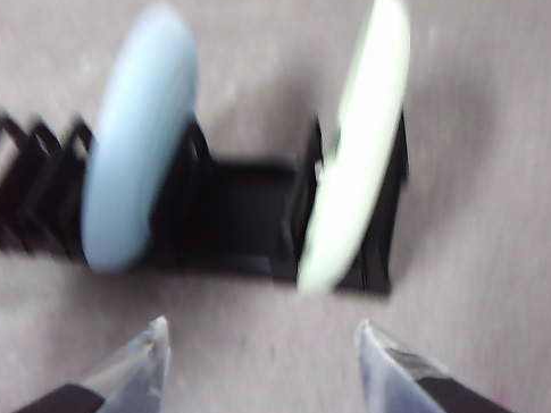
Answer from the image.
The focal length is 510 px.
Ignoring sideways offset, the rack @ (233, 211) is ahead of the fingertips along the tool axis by 32.9 cm.
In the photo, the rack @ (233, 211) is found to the left of the gripper.
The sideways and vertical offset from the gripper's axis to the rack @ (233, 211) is 2.8 cm to the left and 7.4 cm down.
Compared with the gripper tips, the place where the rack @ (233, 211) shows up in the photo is higher.
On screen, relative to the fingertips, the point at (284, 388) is lower.
